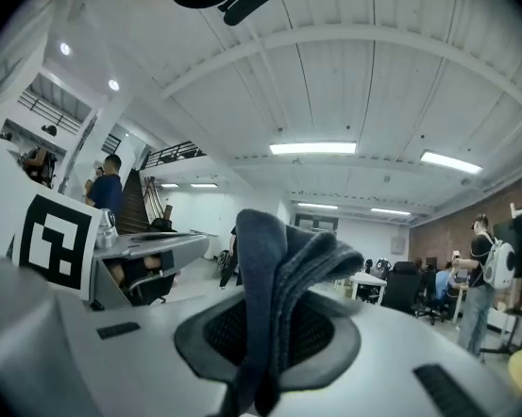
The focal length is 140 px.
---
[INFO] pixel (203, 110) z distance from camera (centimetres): 197
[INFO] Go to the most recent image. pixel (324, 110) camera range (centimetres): 157
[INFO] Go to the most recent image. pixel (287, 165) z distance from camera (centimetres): 272
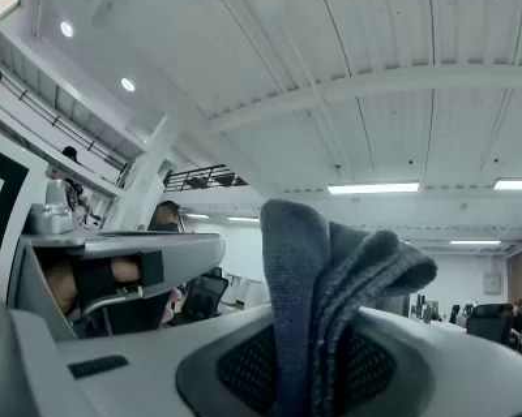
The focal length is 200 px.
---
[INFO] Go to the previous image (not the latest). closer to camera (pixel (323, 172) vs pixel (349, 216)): pixel (323, 172)
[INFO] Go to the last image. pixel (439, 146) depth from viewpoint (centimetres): 162
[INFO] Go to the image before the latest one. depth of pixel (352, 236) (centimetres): 432
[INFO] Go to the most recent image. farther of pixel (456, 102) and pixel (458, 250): pixel (458, 250)
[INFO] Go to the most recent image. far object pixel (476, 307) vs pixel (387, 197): pixel (387, 197)
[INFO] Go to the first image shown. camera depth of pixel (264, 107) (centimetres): 176
